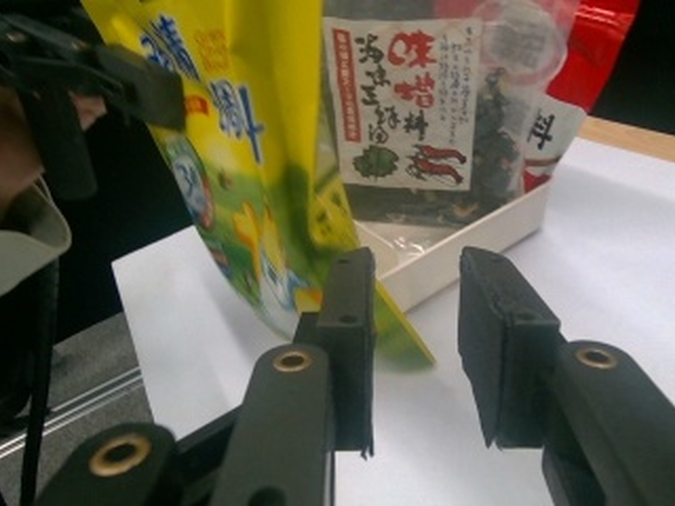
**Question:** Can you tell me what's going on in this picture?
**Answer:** A dark gripper is open in front of a white tray holding packaged food, while a shiny yellow packet hangs at the left beside another dark gripper.

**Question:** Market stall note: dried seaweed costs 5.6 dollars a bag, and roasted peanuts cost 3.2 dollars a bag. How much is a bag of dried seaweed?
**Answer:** 5.6 dollars

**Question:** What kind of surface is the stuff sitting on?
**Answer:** A white tabletop

**Question:** How far away does the pouch located at (237, 127) sit from the point where this was shot, in centimetres? Number only.
**Answer:** 15.9

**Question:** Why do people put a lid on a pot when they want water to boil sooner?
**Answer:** The lid traps heat and steam, so the water warms up faster.

